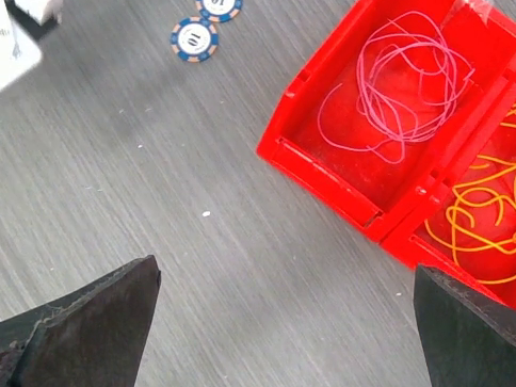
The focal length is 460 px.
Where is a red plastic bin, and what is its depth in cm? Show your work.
Position in the image: (357, 196)
Opposite edges: (324, 44), (461, 144)
Span in the image = sqrt((461 - 324)^2 + (144 - 44)^2) = 170 px
True span: about 11.7 cm
Depth = focal length * true span / span in the image = 460 * 11.7 / 170 = 31.7 cm
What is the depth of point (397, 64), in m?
0.396
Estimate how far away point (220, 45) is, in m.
0.398
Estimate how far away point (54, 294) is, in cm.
37.9
